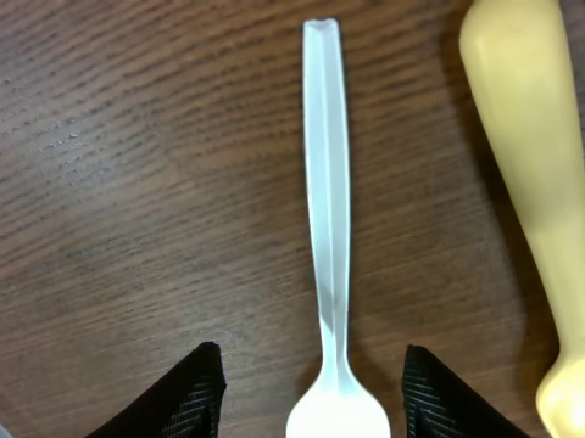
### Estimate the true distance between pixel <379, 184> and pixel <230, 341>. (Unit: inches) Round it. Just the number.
3

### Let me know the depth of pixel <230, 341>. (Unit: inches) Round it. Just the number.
5

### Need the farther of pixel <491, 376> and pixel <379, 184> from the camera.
pixel <491, 376>

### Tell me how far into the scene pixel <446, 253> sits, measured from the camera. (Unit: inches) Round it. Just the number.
5

